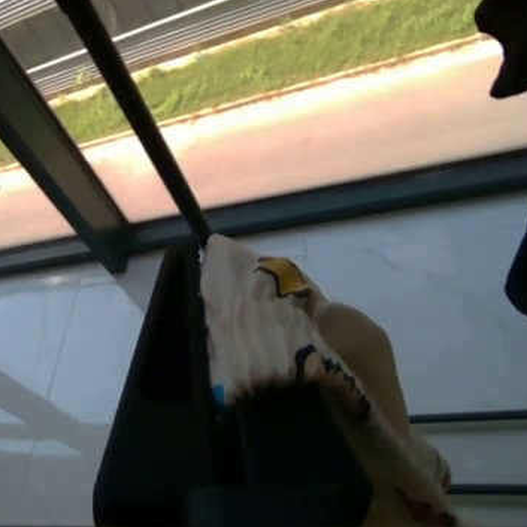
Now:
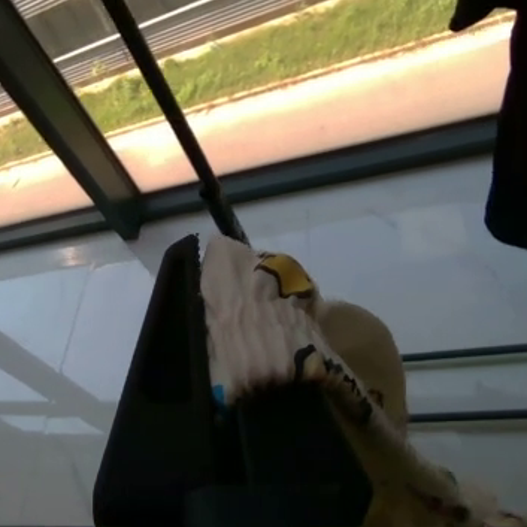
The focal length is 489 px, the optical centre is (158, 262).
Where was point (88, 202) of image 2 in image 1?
[71, 231]
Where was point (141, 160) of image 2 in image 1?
[127, 185]
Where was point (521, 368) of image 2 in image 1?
out of view
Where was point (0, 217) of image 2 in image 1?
out of view
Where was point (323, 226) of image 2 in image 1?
[319, 265]
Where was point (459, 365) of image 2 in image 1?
[465, 424]
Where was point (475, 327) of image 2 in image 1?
[480, 383]
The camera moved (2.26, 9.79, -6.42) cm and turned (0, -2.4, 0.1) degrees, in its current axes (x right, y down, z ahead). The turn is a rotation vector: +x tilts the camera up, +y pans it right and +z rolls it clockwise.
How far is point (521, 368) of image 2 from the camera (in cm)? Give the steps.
Match in image 1: out of view, so can't triangulate
Depth ≈ 85.3 cm
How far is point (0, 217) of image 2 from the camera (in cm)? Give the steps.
Match in image 1: out of view, so can't triangulate
Depth ≈ 170.2 cm
